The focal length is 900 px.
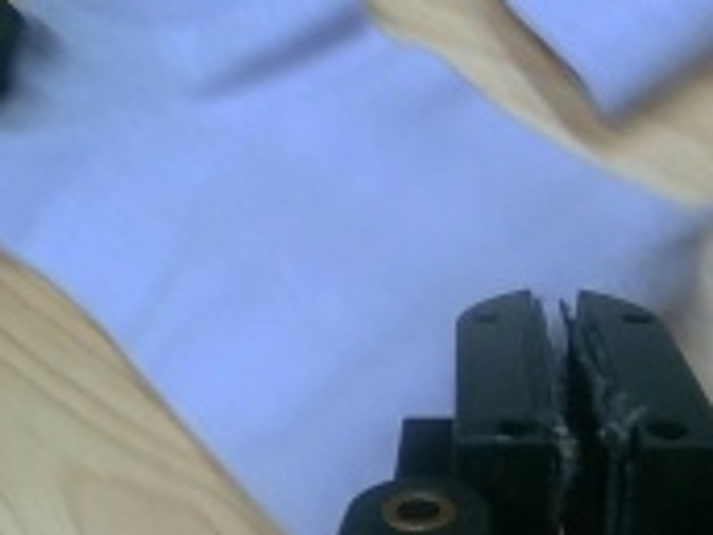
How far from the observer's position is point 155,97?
19.0cm

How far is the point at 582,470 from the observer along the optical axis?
0.268 feet

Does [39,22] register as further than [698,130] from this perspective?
Yes

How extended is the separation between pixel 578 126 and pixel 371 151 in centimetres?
4.0

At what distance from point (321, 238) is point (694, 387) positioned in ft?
0.311

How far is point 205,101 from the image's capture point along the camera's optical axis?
0.613 feet

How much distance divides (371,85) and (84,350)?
0.074m

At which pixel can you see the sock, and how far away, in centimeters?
[292,188], 17.3 centimeters

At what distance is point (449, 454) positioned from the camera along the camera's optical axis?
8.4 cm

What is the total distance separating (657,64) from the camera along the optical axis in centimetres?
16.1

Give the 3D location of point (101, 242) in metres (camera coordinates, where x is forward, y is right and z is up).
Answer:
(0.178, -0.048, 0.004)

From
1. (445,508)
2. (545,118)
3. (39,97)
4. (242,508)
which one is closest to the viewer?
(445,508)

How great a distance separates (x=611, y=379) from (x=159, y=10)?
14.7 centimetres

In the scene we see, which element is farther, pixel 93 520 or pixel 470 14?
pixel 470 14

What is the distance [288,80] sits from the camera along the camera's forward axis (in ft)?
0.607

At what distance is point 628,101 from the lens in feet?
0.534

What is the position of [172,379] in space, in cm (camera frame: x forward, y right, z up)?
(16.0, -3.1, -2.0)

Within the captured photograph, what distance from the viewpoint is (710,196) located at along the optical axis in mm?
157
